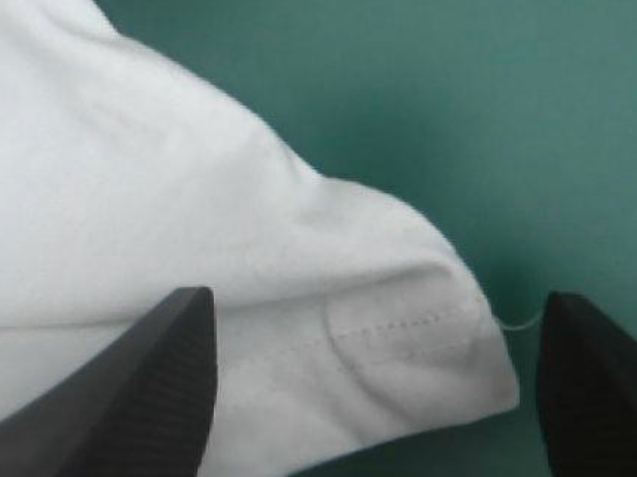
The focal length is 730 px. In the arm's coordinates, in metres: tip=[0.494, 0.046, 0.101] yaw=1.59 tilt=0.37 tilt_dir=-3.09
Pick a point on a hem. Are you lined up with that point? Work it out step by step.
Hem: at (409, 332)
Going straight down, the gripper lands at: (377, 321)
Error right in the picture ~ 0.006 m
Error up in the picture ~ -0.002 m
Picture right, in the arm's axes = (cos(yaw), sin(yaw)) = (cos(1.59), sin(1.59)) = (-0.019, 1.000)
Picture up, in the arm's axes = (-sin(yaw), cos(yaw)) = (-1.000, -0.019)
Move = error right * picture right + error up * picture up = 0.006 * (-0.019, 1.000) + (-0.002) * (-1.000, -0.019) = (0.002, 0.006) m
Target = tip + move = (0.494, 0.046) + (0.002, 0.006) = (0.496, 0.052) m
Length of the move = sqrt(0.002**2 + 0.006**2) = 0.006 m
Lined up (within 0.02 m)? 0.006 < 0.02, so yes
